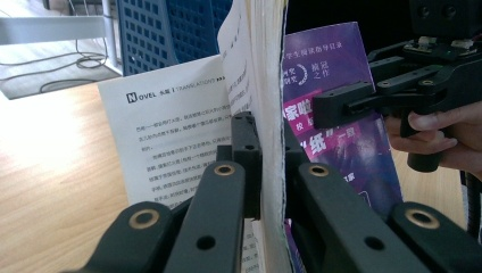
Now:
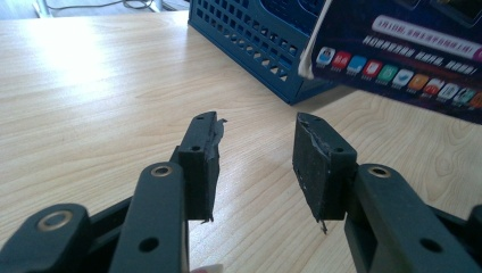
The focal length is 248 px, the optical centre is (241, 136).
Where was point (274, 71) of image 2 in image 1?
hidden
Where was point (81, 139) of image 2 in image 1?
out of view
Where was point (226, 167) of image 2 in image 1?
hidden
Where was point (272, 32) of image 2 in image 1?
hidden
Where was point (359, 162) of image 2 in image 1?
hidden
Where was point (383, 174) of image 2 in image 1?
on the gripper
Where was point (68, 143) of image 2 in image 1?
out of view
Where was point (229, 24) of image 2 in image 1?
hidden
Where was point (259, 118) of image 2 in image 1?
hidden
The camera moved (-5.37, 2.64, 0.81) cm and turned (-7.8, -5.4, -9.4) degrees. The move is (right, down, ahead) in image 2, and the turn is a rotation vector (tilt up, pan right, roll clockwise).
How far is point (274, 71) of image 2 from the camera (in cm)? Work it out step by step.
In image 1: hidden, so can't triangulate
Estimated depth ≈ 35.2 cm
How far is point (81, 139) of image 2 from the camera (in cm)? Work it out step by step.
In image 1: out of view, so can't triangulate
Estimated depth ≈ 21.7 cm
